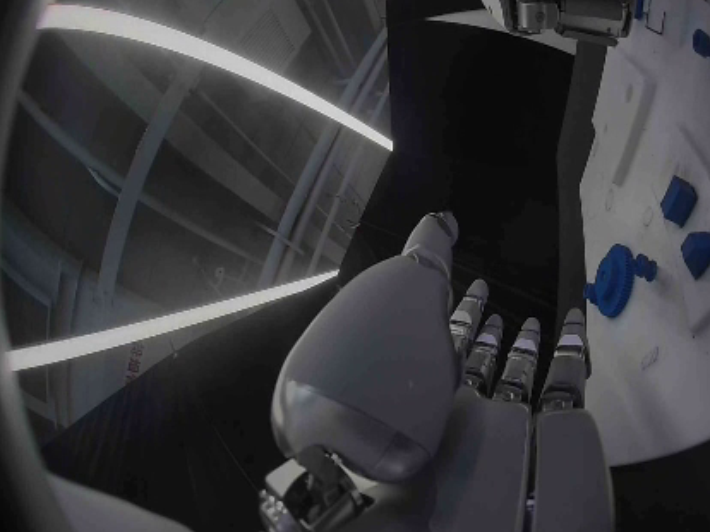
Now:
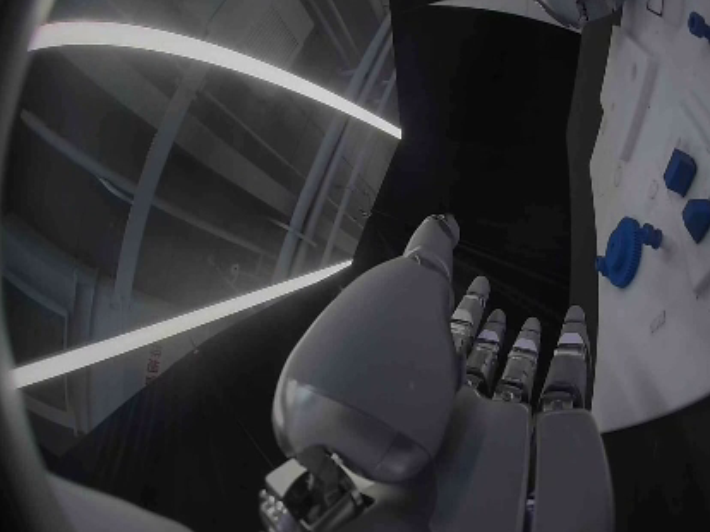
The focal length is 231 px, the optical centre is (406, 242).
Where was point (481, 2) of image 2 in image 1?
[476, 20]
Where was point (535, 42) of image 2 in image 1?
[529, 61]
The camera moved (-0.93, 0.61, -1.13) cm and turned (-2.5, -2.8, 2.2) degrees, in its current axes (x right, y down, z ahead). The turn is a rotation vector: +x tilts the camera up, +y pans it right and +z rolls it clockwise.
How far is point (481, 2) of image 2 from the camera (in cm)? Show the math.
In image 1: (476, 20)
Lens distortion: too large to triangulate
Depth by eye ~ 88.6 cm
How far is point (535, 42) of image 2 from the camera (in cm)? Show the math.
In image 1: (529, 61)
Lens distortion: too large to triangulate
Depth by eye ~ 87.8 cm
